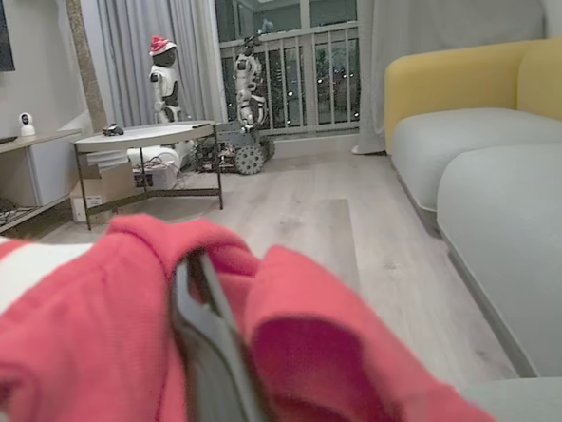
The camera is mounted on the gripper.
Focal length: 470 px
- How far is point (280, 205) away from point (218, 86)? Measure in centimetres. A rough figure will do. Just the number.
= 159
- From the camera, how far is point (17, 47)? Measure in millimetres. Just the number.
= 2407
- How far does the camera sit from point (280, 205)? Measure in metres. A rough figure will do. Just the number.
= 2.41
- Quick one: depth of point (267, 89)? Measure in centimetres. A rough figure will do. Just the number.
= 341
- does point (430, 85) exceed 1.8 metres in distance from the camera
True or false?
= true
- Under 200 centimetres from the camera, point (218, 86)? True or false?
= false
